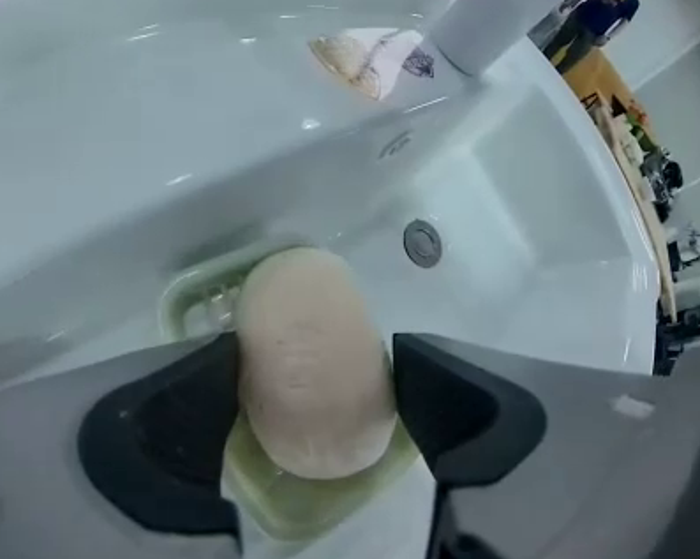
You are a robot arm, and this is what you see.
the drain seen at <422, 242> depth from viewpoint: 13.1 inches.
